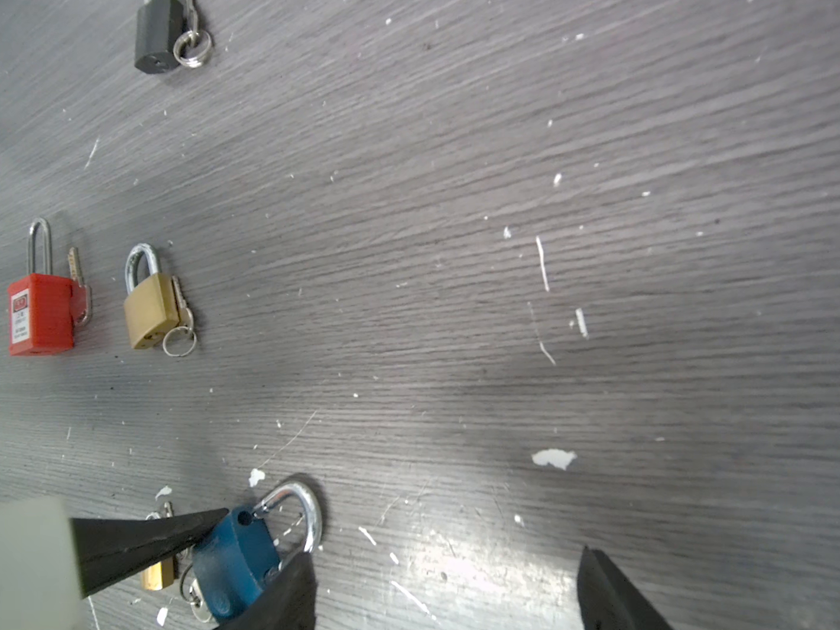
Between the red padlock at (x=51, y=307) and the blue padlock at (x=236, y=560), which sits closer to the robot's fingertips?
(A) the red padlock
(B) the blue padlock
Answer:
B
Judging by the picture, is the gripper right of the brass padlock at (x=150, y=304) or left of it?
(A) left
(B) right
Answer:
B
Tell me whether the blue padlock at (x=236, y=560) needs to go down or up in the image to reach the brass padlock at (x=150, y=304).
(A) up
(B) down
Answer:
A
